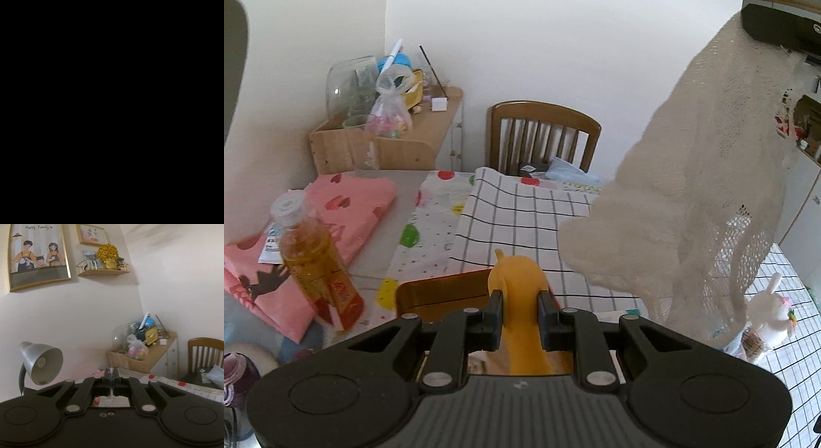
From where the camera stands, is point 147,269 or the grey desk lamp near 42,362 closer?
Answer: the grey desk lamp near 42,362
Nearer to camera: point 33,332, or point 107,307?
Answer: point 33,332
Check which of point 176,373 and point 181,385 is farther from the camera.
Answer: point 176,373
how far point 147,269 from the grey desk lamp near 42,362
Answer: 47.4 inches
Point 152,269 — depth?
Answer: 42.6 inches
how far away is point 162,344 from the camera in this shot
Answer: 40.0 inches
